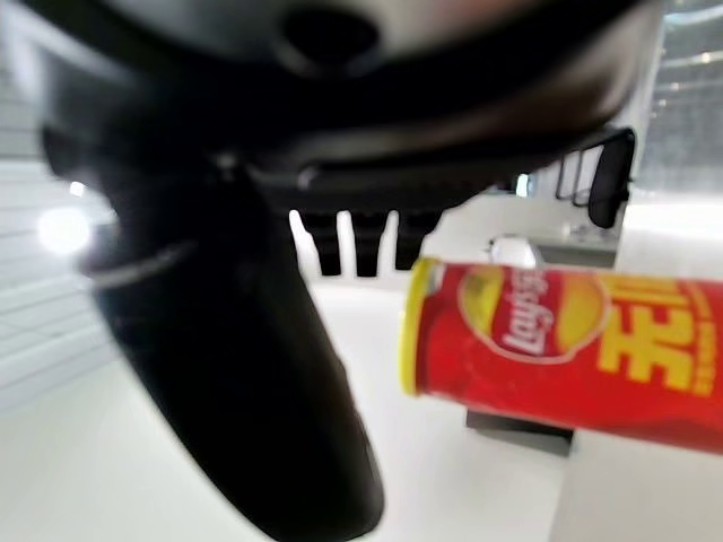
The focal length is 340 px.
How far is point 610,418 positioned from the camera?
0.12 m

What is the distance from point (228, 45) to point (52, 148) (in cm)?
3.1

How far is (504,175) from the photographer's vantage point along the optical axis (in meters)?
0.06

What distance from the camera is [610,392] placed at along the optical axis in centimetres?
11.5

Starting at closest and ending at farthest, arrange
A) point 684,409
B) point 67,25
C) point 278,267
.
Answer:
point 67,25 < point 278,267 < point 684,409

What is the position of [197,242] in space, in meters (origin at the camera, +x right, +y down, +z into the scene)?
(-0.026, -0.007, 0.055)

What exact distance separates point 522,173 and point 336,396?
0.177ft

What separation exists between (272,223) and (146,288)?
23 millimetres

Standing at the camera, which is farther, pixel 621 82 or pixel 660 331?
pixel 660 331

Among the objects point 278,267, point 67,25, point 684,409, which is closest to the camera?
point 67,25

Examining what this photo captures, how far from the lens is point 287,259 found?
66 millimetres

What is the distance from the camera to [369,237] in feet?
0.53

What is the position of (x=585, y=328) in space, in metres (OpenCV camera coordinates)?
(0.079, 0.016, 0.118)

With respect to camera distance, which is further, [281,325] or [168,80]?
[281,325]

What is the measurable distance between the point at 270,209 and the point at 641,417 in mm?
136

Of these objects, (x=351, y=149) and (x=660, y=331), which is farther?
(x=660, y=331)

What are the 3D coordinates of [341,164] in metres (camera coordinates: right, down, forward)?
(-0.003, -0.019, 0.055)

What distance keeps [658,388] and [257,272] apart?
131 mm

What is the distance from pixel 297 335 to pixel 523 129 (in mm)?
51

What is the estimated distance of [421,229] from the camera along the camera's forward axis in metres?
0.15

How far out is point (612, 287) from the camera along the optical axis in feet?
0.41

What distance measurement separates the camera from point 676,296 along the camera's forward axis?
116mm

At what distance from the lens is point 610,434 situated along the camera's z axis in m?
0.12
